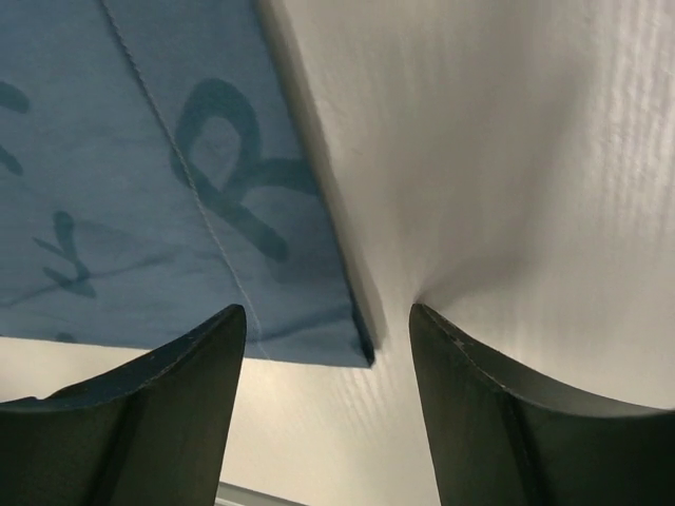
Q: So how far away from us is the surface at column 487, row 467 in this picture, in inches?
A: That's 3 in.
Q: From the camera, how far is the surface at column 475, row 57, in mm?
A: Somewhere near 95 mm.
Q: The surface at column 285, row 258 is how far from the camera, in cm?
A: It's about 15 cm away.
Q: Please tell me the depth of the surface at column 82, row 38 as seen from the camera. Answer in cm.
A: Roughly 13 cm from the viewpoint.
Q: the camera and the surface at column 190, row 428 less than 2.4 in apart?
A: no
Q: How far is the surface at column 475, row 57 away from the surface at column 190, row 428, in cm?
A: They're about 11 cm apart.
